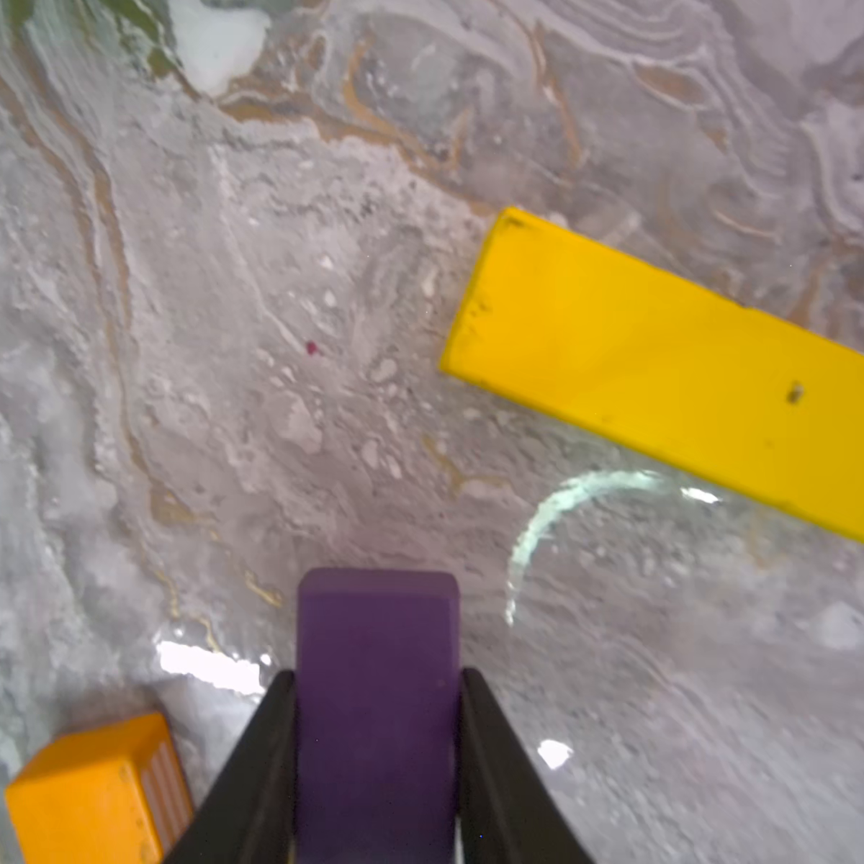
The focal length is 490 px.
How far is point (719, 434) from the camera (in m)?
0.09
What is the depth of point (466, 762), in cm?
8.2
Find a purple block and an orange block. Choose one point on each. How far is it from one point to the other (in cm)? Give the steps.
Purple block: pixel (379, 619), depth ≈ 8.5 cm
Orange block: pixel (100, 805), depth ≈ 9.7 cm
Gap across the image ≈ 6.8 cm
Depth gap = 9.7 - 8.5 = 1.2 cm
Straight-line distance = √(gap across the image² + depth gap²) = √(6.8² + 1.2²) = 6.9 cm
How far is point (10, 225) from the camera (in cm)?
10.2
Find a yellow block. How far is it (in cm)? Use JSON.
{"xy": [585, 334], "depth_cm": 8.7}
